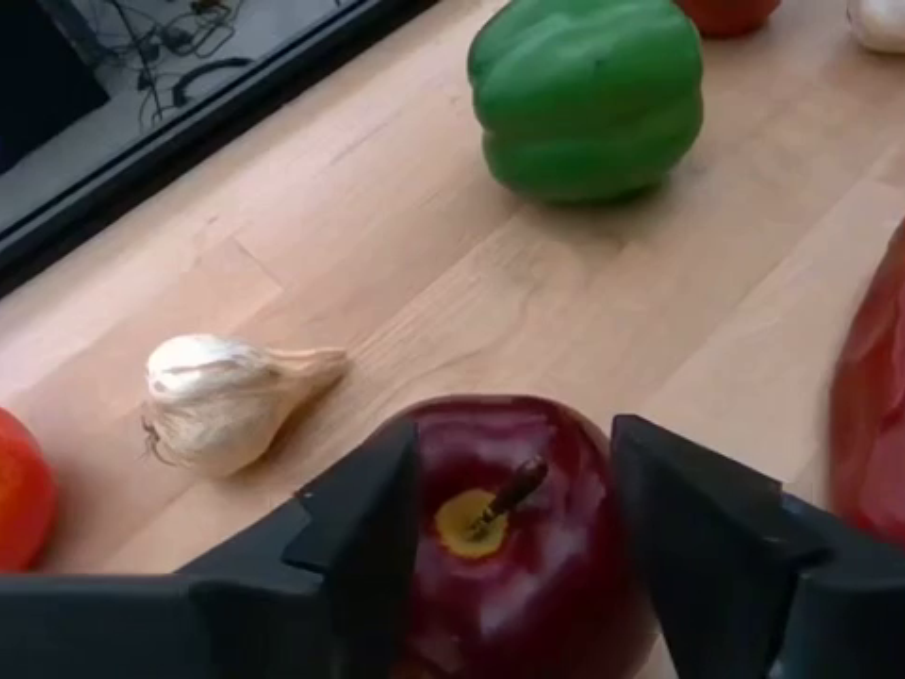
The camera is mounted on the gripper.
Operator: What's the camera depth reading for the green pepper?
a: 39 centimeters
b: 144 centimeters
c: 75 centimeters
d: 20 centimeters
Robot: d
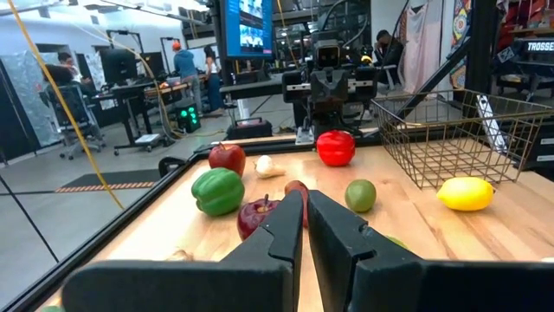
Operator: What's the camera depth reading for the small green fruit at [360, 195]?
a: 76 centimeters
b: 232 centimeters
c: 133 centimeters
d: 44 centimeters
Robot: d
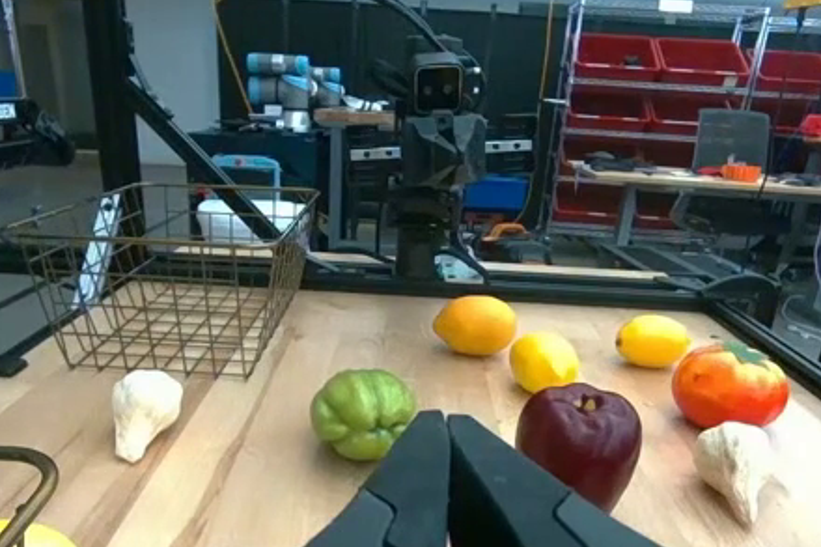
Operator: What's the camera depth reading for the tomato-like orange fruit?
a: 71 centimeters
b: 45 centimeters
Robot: b
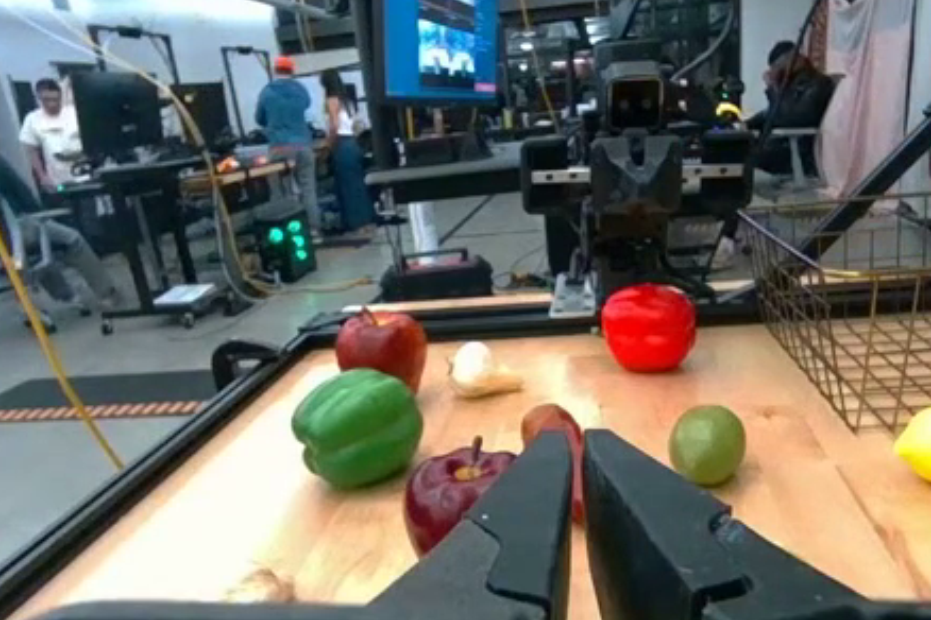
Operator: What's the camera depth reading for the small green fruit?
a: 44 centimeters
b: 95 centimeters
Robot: a
